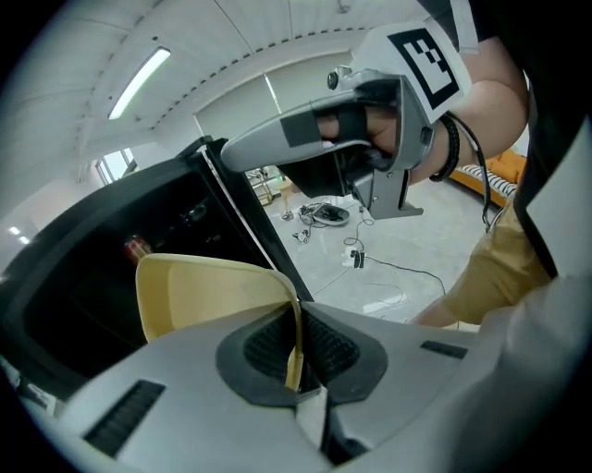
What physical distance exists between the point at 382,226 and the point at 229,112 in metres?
3.625

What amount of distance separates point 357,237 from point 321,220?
1.698ft

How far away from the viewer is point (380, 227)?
1.422 meters

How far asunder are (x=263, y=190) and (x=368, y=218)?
238.5 cm

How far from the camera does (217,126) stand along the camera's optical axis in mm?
2482

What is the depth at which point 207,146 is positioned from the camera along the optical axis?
213 mm

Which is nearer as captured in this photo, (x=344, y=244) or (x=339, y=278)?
(x=339, y=278)

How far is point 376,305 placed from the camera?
0.855 metres

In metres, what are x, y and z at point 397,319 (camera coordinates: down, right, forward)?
(0.567, 0.684, 0.723)

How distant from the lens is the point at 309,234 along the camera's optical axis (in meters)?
1.725

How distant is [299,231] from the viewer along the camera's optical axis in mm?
1845

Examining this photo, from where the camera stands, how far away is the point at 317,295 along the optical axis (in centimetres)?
108.7

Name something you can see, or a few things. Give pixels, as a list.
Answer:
- container (200,294)

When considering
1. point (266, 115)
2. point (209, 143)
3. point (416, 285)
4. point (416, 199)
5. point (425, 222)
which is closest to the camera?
point (209, 143)

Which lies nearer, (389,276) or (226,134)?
(389,276)

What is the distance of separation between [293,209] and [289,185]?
44.6 centimetres

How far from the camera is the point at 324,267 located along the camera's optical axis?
4.216ft

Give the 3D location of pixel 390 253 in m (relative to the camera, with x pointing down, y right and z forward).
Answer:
(0.181, 0.890, 1.139)
